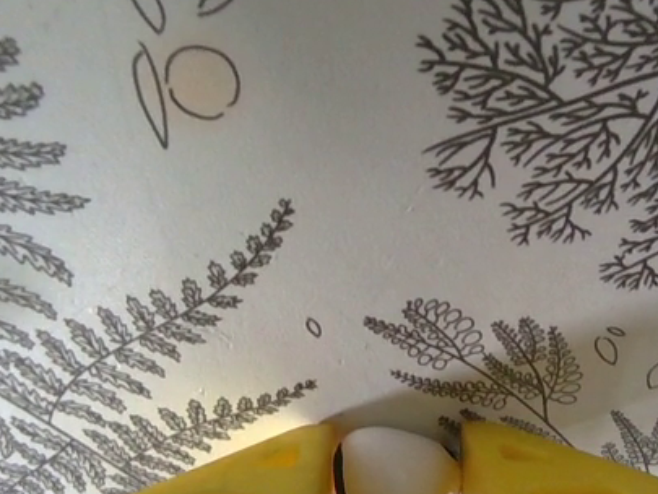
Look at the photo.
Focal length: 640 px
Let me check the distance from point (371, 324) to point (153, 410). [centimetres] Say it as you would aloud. Three centimetres.
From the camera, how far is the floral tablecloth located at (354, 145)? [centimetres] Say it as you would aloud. Seven centimetres.
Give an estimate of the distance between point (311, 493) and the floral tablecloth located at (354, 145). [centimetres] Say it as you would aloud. Four centimetres.
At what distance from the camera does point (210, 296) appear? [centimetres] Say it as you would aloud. Eight centimetres.
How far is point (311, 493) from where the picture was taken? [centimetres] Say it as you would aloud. Seven centimetres.
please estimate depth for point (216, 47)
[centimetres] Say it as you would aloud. Six centimetres.
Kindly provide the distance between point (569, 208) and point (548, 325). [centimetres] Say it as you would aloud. Two centimetres.
